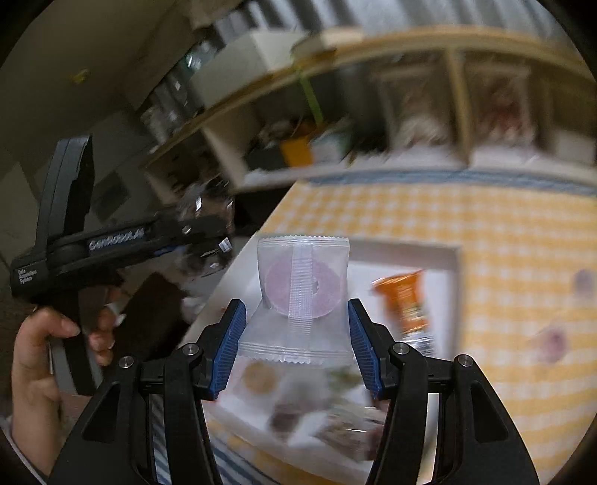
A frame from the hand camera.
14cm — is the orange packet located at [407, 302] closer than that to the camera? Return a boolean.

False

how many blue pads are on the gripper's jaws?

there are two, one on each jaw.

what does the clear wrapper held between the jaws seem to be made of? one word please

plastic

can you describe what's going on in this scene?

a hand-held gripper is holding up a small clear packet with a round pale purple thing inside, above a white tray with other small wrapped items. the tray sits on a yellow and white checked cloth, and a hand is gripping the black device on the left. behind it are wooden shelves with boxes and other bits on them.

